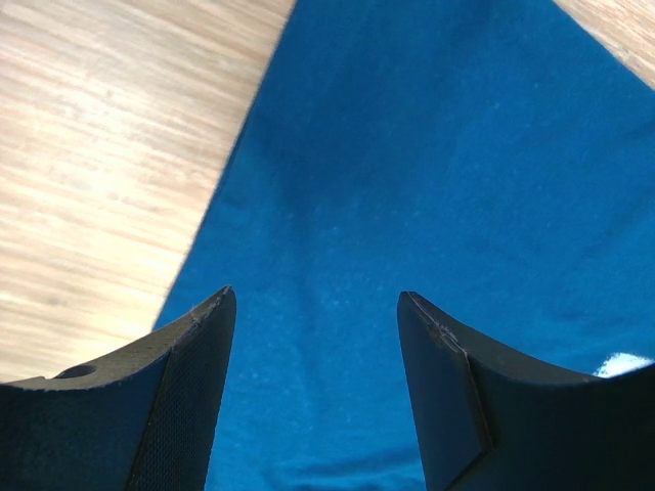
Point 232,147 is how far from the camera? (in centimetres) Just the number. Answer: 17.5
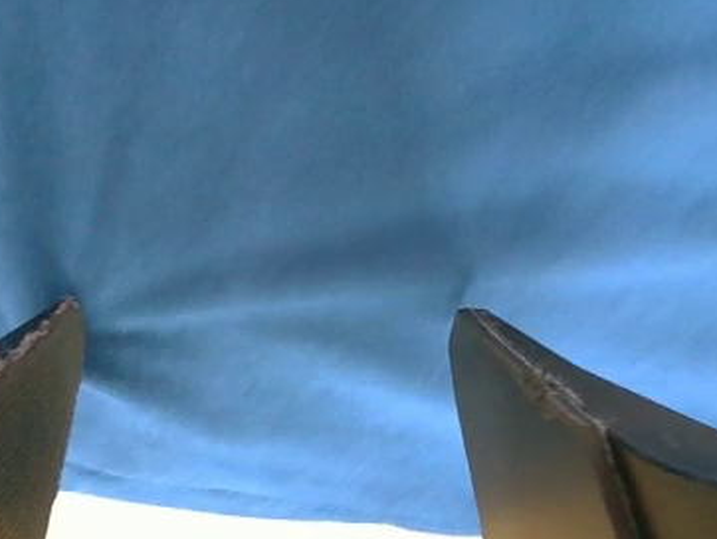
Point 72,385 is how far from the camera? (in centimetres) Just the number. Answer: 13.9
